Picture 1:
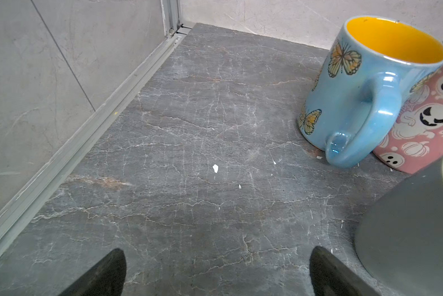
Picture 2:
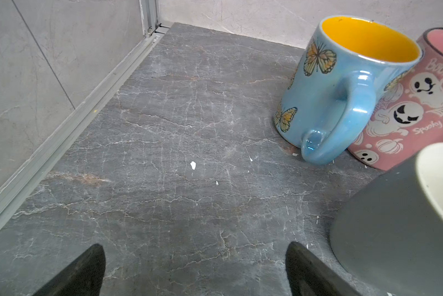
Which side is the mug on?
Right.
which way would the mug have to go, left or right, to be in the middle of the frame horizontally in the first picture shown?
Left.
